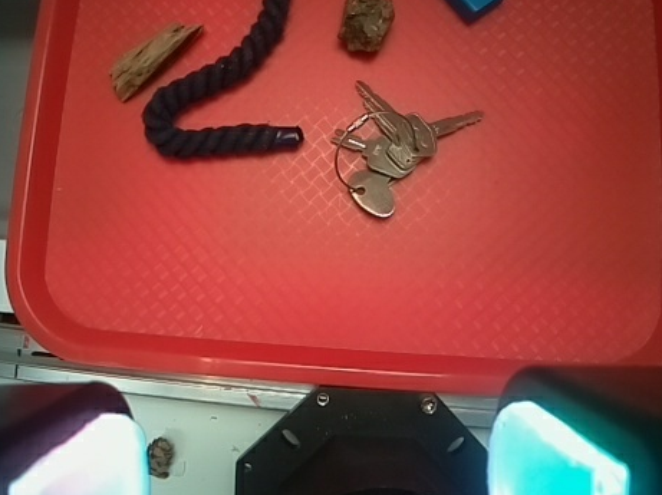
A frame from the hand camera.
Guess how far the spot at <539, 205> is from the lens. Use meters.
0.28 meters

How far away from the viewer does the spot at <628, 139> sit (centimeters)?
29 centimeters

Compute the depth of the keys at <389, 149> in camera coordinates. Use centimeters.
28 centimeters

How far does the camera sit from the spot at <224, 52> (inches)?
11 inches

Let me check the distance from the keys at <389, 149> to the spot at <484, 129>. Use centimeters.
6 centimeters

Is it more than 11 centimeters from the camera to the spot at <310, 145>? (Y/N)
Y

